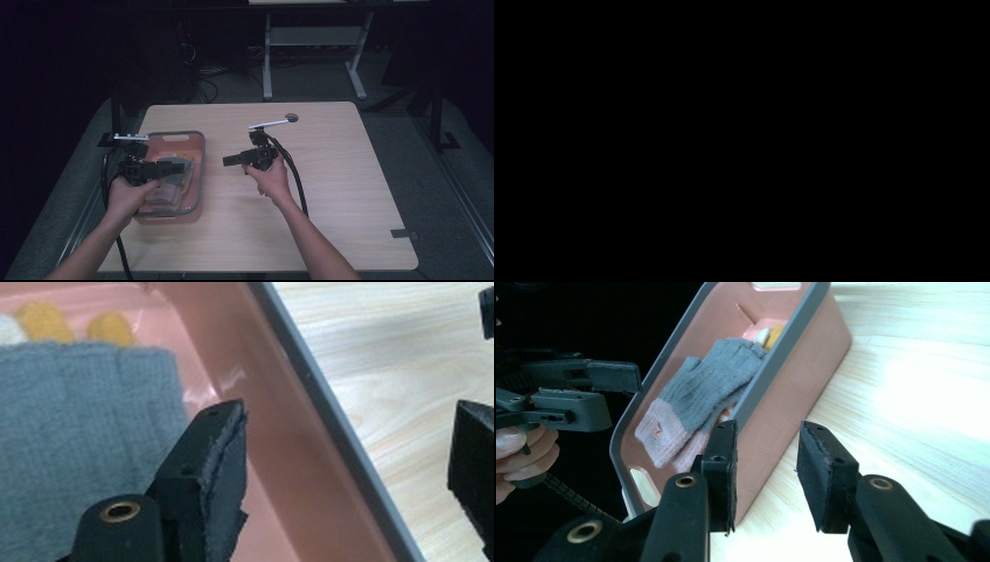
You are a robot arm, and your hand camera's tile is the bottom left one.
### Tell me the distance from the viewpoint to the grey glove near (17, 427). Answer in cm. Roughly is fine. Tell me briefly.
Seen from the camera, the grey glove near (17, 427) lies at a depth of 17 cm.

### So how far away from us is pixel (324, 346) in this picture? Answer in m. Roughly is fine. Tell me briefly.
The range from the camera to pixel (324, 346) is 0.31 m.

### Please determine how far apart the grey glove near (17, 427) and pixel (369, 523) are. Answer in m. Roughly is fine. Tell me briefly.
A string stretched from the grey glove near (17, 427) to pixel (369, 523) would measure 0.14 m.

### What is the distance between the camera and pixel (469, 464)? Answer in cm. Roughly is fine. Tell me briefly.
Pixel (469, 464) appears at a camera distance of 9 cm.

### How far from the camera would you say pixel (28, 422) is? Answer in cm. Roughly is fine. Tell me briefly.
Pixel (28, 422) appears at a camera distance of 17 cm.

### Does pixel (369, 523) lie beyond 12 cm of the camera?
Yes.

